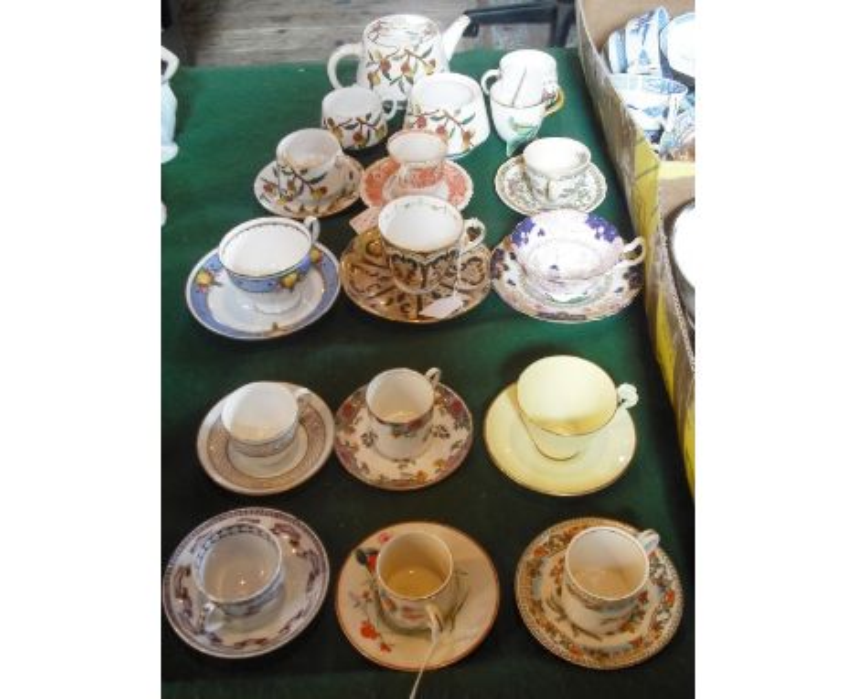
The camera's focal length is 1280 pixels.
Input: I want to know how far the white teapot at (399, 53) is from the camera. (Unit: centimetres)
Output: 130.8 centimetres
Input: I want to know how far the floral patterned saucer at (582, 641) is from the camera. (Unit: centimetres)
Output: 93.4 centimetres
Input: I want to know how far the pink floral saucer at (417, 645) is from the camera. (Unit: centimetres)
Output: 93.6 centimetres
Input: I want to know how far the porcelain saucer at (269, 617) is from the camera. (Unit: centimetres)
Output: 95.2 centimetres
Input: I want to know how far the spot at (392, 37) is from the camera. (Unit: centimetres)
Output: 134.3 centimetres
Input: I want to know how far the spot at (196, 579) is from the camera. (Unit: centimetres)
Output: 94.1 centimetres
